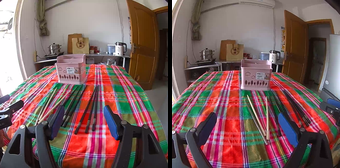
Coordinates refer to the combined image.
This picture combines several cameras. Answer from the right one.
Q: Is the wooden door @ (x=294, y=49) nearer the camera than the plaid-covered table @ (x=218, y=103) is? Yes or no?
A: no
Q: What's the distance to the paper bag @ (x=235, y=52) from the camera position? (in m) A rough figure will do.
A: It's 1.33 m away.
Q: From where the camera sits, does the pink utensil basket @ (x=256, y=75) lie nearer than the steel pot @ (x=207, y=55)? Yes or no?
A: yes
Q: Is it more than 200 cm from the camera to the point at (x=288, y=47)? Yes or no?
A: no
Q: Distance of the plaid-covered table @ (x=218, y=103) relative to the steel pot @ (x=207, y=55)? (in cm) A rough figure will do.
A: Best guess: 132 cm.
